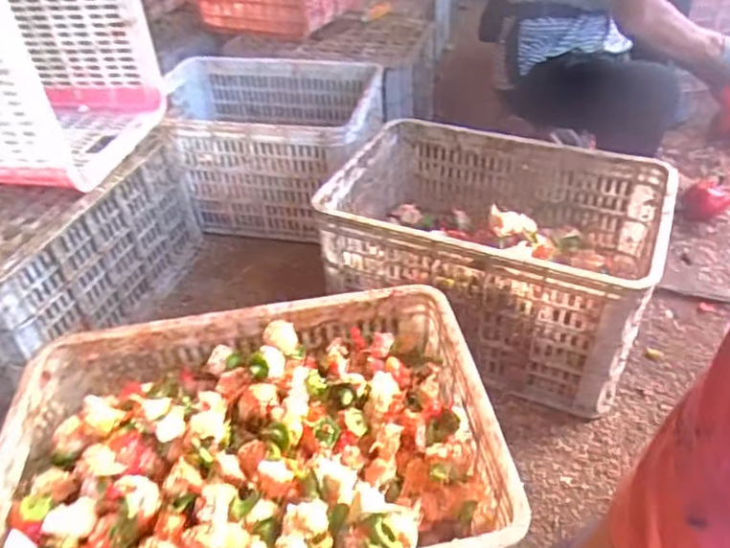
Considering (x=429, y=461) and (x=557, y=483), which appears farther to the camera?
(x=557, y=483)

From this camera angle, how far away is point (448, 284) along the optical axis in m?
0.90

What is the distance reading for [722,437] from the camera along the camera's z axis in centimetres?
18.2

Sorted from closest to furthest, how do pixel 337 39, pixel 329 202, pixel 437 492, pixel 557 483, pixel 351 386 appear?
pixel 437 492 < pixel 351 386 < pixel 557 483 < pixel 329 202 < pixel 337 39

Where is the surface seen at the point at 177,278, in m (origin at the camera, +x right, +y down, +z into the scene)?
(-0.392, 0.009, 1.231)

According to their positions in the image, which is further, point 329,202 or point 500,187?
point 500,187

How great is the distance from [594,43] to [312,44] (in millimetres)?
653

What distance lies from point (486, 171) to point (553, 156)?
13.1 centimetres

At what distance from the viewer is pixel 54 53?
115.4 centimetres

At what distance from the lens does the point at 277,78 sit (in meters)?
1.41

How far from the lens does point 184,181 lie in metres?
1.27

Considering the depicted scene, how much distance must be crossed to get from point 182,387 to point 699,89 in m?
1.67

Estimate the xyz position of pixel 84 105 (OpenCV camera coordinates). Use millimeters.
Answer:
(-577, -346, 1209)

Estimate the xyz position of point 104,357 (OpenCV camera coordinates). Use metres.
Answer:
(-0.330, 0.106, 0.744)

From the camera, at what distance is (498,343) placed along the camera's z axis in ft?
3.07

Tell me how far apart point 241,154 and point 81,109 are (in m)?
0.33

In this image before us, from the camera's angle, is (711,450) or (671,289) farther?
(671,289)

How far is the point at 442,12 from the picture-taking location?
2.08m

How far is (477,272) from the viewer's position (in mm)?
863

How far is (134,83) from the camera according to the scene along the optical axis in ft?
3.83

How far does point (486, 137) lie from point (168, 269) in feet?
2.24

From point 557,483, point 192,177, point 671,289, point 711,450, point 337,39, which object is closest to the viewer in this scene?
point 711,450

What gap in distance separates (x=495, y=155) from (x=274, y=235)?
0.52 meters
